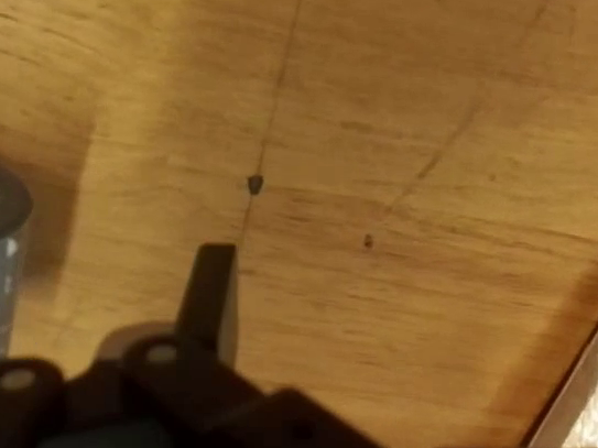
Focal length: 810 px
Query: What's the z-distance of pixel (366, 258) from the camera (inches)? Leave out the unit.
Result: 10.3
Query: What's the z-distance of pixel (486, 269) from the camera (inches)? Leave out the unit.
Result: 10.7
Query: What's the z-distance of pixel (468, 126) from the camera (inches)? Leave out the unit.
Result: 9.9
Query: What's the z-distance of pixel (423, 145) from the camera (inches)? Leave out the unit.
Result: 9.9
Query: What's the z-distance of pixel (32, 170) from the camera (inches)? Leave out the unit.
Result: 9.0
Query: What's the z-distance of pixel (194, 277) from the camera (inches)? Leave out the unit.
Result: 5.5
